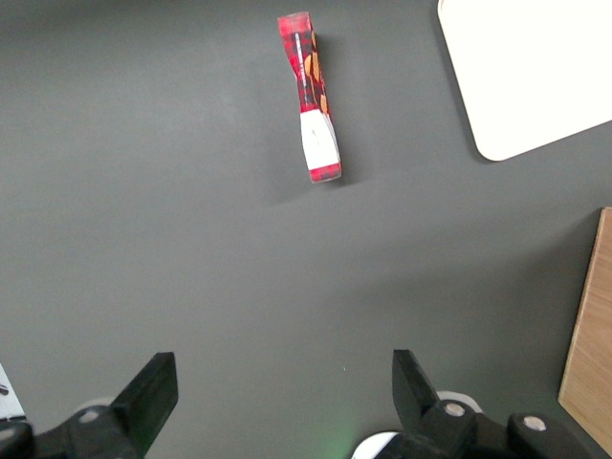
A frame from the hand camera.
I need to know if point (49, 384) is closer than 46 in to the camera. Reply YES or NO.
YES
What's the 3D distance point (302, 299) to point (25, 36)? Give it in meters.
0.609 m
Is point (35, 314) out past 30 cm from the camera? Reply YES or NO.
YES
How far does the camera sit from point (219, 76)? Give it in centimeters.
57.7 cm
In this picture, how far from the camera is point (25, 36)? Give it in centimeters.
57.9 cm
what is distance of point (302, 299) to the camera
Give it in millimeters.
650 mm
